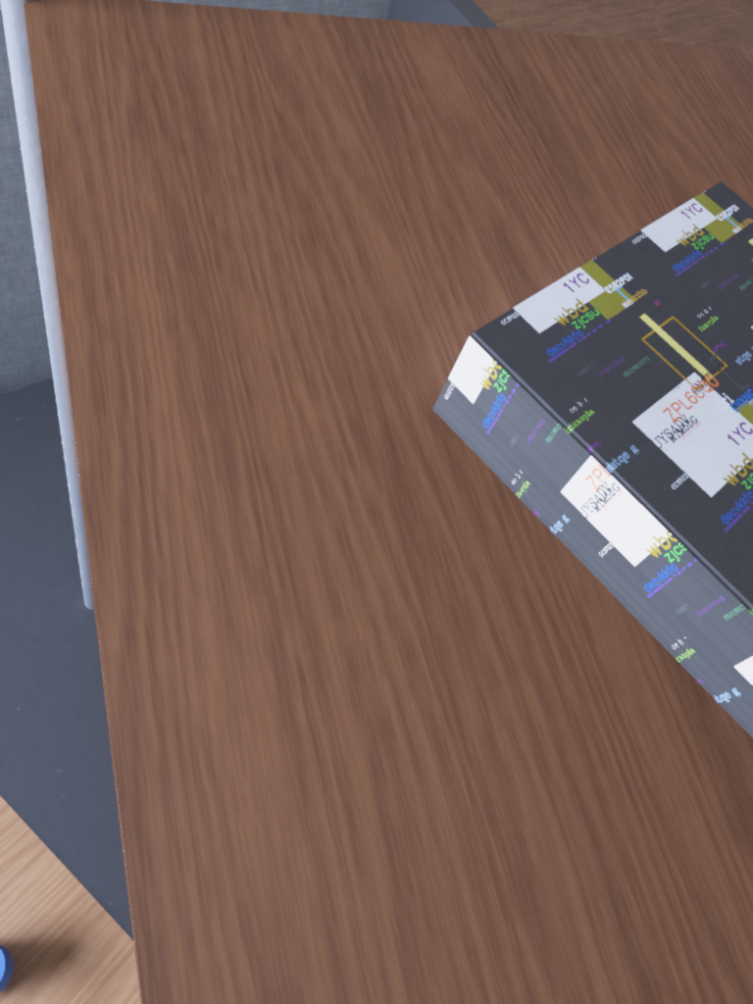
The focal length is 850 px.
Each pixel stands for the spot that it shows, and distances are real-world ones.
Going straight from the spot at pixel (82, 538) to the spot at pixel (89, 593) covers 9.7 centimetres.
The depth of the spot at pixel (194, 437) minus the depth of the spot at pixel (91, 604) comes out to -48.7 centimetres.
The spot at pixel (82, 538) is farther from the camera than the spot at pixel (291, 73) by 30.7 centimetres.
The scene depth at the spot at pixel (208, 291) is 23.3 centimetres.
